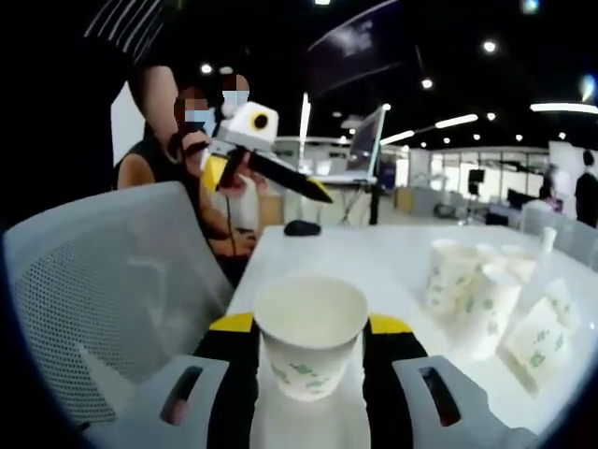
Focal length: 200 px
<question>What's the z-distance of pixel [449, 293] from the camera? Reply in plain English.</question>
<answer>The depth is 17.9 cm.</answer>
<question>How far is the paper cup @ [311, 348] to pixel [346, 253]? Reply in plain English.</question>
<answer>~33.2 cm</answer>
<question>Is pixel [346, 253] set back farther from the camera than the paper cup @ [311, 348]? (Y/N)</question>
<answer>Y.</answer>
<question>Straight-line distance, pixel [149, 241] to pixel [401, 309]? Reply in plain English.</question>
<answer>~31.5 cm</answer>
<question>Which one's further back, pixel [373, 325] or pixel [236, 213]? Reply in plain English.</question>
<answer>Farther: pixel [236, 213]</answer>
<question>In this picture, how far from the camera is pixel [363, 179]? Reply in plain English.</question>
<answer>Its depth is about 54.9 cm.</answer>
